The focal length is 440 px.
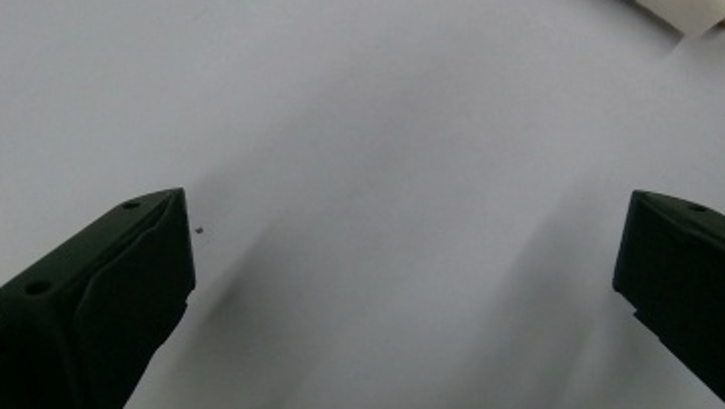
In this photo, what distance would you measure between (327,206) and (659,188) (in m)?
0.088

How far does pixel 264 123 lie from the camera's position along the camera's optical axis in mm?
119

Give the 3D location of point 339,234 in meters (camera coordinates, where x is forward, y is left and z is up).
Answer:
(0.109, 0.006, -0.008)

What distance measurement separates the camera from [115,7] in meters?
0.132

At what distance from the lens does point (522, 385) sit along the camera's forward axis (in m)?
0.098

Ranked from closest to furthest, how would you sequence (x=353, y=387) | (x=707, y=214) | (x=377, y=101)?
(x=707, y=214), (x=353, y=387), (x=377, y=101)

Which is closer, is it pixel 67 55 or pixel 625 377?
pixel 625 377

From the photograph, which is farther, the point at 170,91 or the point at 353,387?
the point at 170,91

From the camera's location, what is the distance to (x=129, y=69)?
4.91 inches

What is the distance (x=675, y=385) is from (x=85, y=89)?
169mm

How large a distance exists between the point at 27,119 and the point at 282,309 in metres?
0.089

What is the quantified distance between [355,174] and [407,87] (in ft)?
0.099

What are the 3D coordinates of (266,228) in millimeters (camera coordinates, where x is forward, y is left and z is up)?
(110, 24, -6)

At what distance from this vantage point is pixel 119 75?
124 mm

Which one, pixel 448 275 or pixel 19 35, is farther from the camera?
pixel 19 35

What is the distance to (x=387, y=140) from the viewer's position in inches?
4.62

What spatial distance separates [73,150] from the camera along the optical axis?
0.384 feet

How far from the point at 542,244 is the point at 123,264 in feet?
0.300

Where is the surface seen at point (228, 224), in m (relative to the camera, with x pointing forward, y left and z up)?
(0.110, 0.034, -0.005)

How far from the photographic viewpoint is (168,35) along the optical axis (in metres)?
0.128

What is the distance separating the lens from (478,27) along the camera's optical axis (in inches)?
5.10

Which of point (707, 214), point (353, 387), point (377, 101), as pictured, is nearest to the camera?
point (707, 214)

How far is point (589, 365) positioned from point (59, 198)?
136 mm
